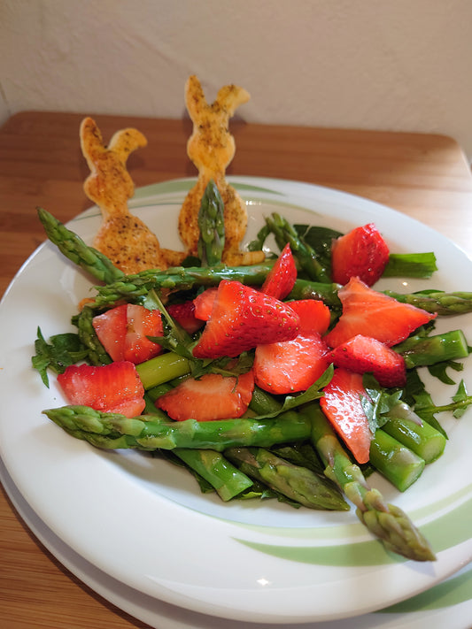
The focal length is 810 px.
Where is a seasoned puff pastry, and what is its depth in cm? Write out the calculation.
Position in the image: (214, 166)
Edge pixels: (195, 76), (227, 264)
Size in pixels = sqrt((227 - 195)**2 + (264 - 76)**2) = 191 px
Actual size ~ 9.4 cm
Depth = focal length * actual size / size in pixels = 810 * 9.4 / 191 = 39.9 cm
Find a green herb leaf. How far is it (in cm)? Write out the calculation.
Position in the image: (57, 353)
Edge pixels: (33, 364), (81, 342)
Size in pixels = sqrt((81 - 33)**2 + (364 - 342)**2) = 53 px
Actual size ~ 2.2 cm
Depth = focal length * actual size / size in pixels = 810 * 2.2 / 53 = 33.6 cm
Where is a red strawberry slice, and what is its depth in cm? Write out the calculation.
Position in the image: (374, 316)
Edge pixels: (342, 313), (434, 318)
Size in pixels = sqrt((434 - 342)**2 + (318 - 313)**2) = 92 px
Actual size ~ 3.9 cm
Depth = focal length * actual size / size in pixels = 810 * 3.9 / 92 = 34.3 cm
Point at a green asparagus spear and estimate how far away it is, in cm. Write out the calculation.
Position in the image: (176, 430)
Edge pixels: (43, 411), (309, 433)
Size in pixels = sqrt((309 - 43)**2 + (433 - 411)**2) = 267 px
Actual size ~ 10.1 cm
Depth = focal length * actual size / size in pixels = 810 * 10.1 / 267 = 30.6 cm
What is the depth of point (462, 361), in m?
0.345
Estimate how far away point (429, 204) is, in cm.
47.0
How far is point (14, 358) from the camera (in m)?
0.324
